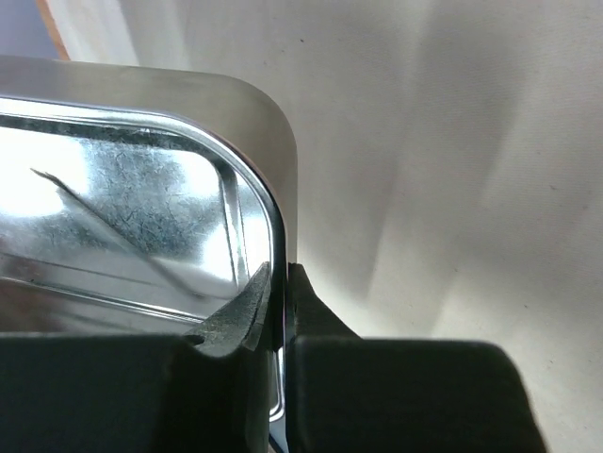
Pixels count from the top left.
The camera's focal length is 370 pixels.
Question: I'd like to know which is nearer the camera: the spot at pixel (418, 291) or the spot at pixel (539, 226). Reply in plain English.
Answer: Pretty sure it's the spot at pixel (539, 226).

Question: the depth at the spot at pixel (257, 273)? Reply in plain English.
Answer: 0.130 meters from the camera.

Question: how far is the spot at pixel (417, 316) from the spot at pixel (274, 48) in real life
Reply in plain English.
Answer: About 0.136 meters, straight-line.

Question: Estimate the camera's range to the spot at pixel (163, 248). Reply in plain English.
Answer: The depth is 0.190 meters.

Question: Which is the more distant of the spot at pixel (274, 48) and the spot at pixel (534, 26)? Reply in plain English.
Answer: That would be the spot at pixel (274, 48).

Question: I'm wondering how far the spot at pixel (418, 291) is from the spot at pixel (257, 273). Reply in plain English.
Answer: Straight line: 0.075 meters.

